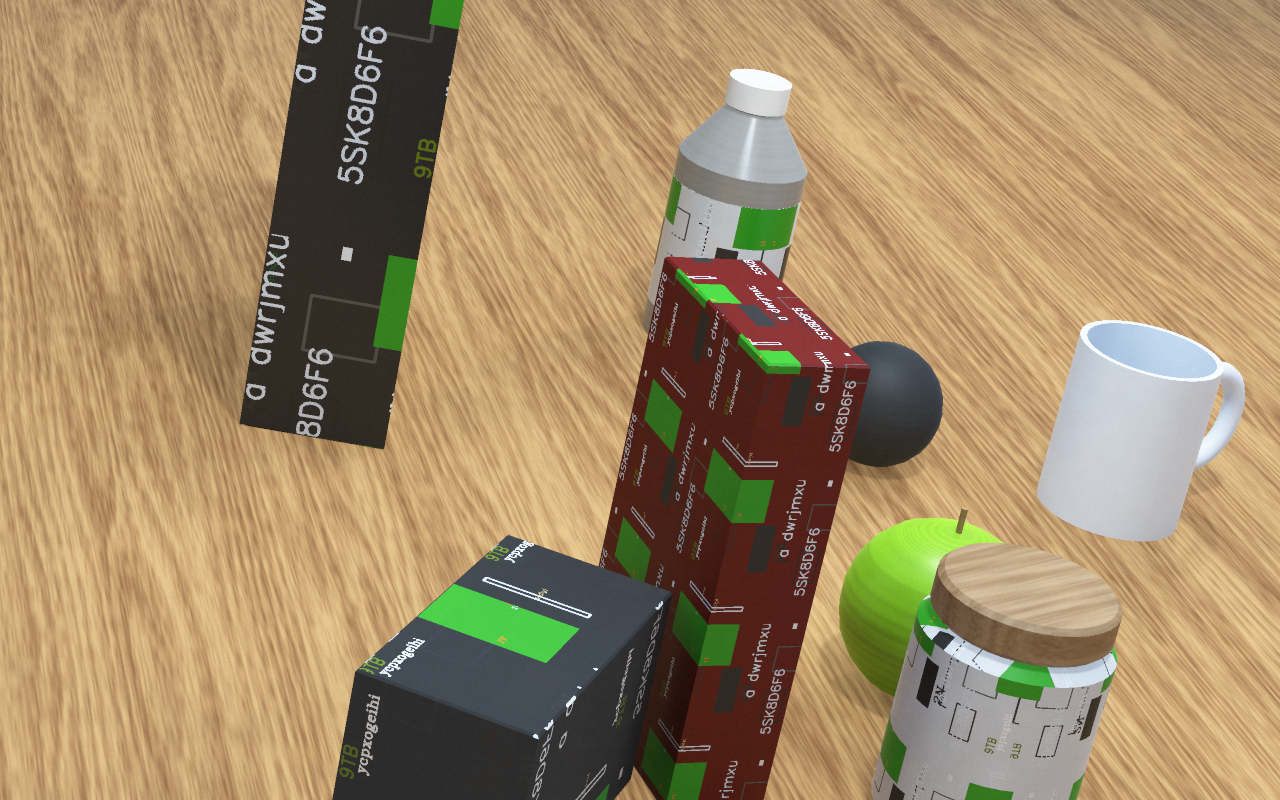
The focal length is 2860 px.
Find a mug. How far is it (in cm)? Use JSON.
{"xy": [1135, 429], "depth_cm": 125.6}
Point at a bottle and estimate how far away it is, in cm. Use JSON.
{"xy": [735, 183], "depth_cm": 134.3}
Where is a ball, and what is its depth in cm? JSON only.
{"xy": [895, 405], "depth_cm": 126.3}
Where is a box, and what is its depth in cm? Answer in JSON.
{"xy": [729, 512], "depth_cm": 94.4}
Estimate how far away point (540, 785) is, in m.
0.885
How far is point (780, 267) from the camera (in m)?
1.375
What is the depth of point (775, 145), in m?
1.350
